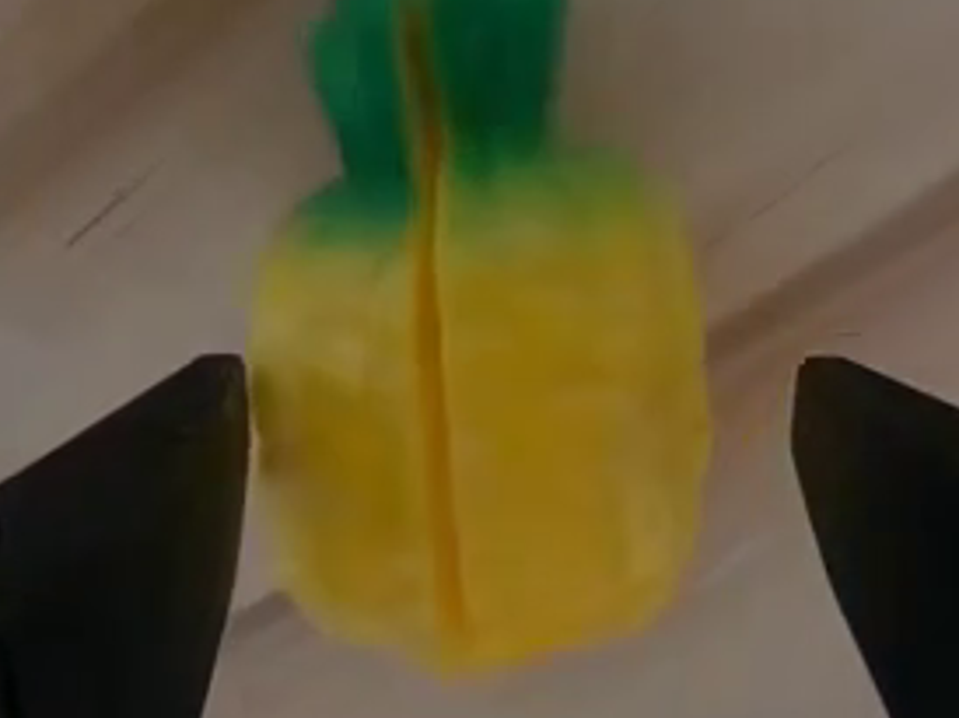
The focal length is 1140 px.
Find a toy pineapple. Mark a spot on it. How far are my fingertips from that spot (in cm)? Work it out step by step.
Where the fingertips would meet: pixel (525, 418), depth ≈ 11.0 cm
Toy pineapple: pixel (477, 401), depth ≈ 9.6 cm
Ahead = object depth − fingertip depth = 9.6 − 11.0 = -1.4 cm
Right of the fingertips ≈ -0.5 cm
Down from the fingertips ≈ -0.4 cm
Straight-line distance = √(ahead² + right² + down²) = √((-1.4)² + (-0.5)² + (-0.4)²) = 1.5 cm
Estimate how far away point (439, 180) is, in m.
0.099
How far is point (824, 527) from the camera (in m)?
0.101
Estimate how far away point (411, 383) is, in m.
0.097
